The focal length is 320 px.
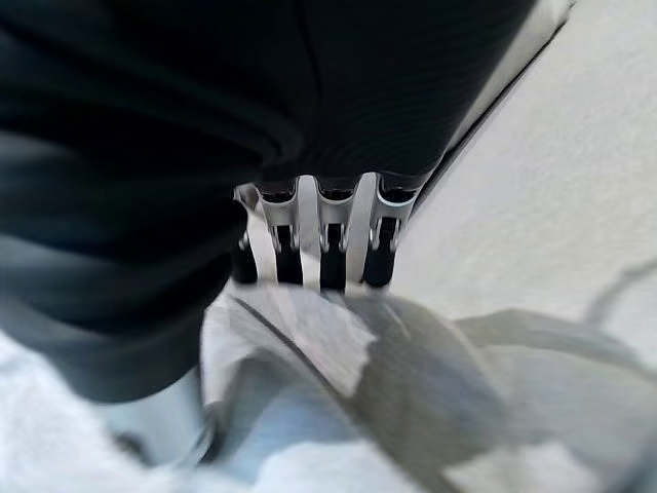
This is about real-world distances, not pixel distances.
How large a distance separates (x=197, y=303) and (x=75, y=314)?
22mm

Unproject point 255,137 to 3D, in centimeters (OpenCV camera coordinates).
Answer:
(-1.1, -2.4, 6.1)

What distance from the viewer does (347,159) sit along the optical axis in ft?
0.266

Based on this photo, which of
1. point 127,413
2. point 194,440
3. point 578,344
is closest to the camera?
point 127,413

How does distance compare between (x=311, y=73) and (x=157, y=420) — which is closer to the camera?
(x=311, y=73)

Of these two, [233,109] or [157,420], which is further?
[157,420]

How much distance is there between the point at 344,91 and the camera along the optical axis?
0.207 ft

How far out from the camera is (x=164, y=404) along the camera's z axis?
8.2 centimetres

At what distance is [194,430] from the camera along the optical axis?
0.327ft

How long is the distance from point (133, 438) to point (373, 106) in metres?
0.100

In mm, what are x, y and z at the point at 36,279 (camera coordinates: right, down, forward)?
(-46, 3, 55)

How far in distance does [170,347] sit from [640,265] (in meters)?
0.207

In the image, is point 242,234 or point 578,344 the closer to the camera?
point 242,234

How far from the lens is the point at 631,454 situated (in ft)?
0.415

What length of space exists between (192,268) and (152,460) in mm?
67

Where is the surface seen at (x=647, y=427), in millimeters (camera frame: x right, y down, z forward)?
(127, 63, 120)

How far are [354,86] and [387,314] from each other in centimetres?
10.4

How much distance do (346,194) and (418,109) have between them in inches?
2.24

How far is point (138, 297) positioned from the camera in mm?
61

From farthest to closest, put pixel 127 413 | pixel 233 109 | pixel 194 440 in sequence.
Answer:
pixel 194 440 > pixel 127 413 > pixel 233 109

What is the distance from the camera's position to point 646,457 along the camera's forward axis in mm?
115

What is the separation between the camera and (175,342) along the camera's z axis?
73mm

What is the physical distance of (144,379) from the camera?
72 millimetres
